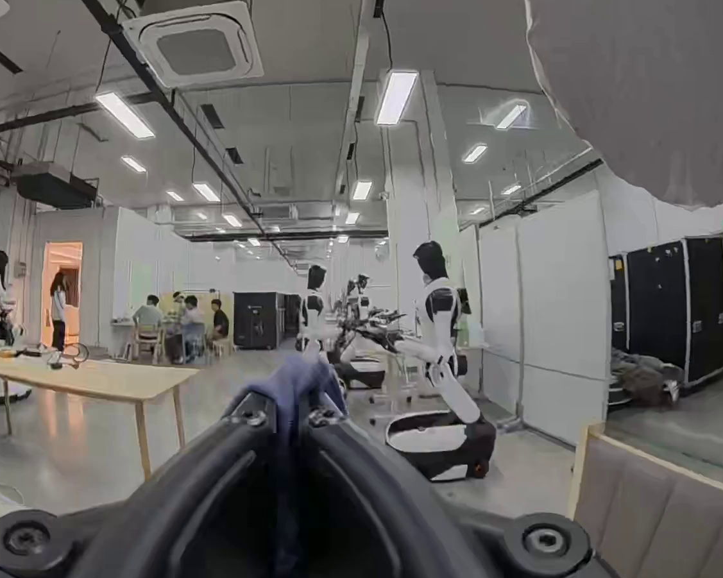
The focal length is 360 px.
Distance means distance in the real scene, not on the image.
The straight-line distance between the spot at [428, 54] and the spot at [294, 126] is 11.0 ft.
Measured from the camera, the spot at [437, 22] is 14.6 ft away.
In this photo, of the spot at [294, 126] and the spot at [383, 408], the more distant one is the spot at [294, 126].
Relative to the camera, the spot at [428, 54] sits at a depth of 17.1 ft.
